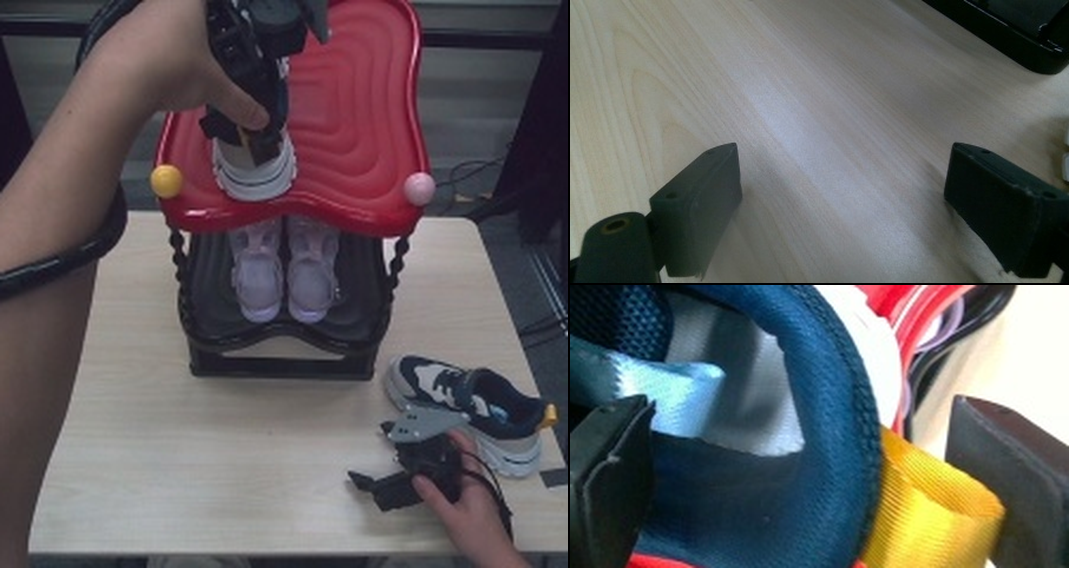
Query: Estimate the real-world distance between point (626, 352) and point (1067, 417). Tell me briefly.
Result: That's roughly 45.3 centimeters.
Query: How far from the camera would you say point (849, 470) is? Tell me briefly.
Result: Point (849, 470) sits about 7.8 centimeters away.
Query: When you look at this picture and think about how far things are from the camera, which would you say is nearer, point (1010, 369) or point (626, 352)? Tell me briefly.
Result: Point (626, 352), I think.
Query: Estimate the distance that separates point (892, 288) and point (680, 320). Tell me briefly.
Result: About 10.0 centimeters, straight-line.
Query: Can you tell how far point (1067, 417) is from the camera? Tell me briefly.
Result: Maybe 46.1 centimeters.
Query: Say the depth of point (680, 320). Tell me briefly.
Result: Somewhere near 9.7 centimeters.
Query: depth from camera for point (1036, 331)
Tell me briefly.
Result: 46.1 centimeters.
